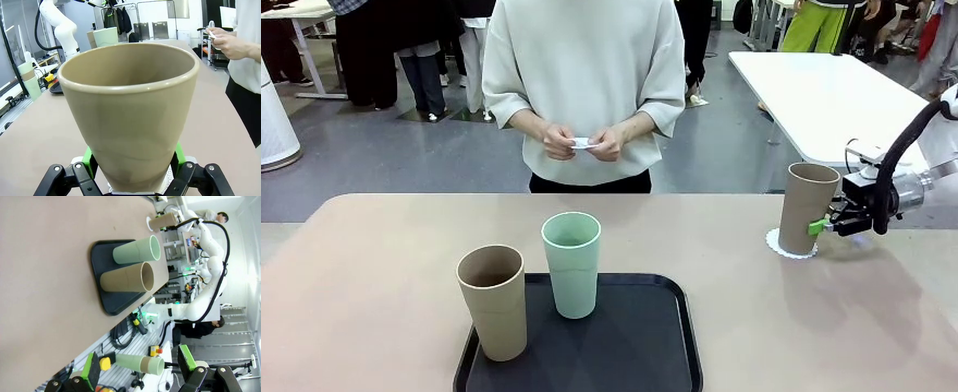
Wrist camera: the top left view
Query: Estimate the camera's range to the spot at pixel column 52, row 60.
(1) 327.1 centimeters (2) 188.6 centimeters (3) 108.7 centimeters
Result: (1)
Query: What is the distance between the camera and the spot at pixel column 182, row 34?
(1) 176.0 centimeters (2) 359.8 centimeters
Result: (2)
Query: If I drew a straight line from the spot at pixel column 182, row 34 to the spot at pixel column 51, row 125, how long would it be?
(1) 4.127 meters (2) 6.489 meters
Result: (1)
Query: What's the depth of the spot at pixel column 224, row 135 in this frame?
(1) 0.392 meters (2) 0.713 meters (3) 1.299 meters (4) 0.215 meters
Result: (4)
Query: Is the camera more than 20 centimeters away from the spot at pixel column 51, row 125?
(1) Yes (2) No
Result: (1)
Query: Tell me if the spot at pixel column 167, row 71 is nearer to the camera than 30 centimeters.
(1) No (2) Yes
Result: (2)
